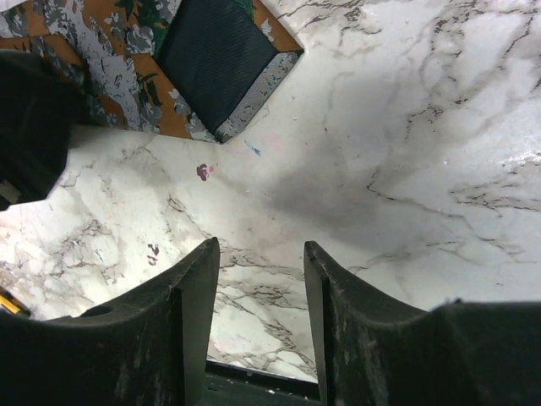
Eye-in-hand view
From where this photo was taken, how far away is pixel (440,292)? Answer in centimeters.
14.3
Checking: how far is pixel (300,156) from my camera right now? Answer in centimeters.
15.0
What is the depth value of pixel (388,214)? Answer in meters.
0.141
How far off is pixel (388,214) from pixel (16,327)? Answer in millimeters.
130
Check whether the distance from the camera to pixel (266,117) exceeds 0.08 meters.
Yes
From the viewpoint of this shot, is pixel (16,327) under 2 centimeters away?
No
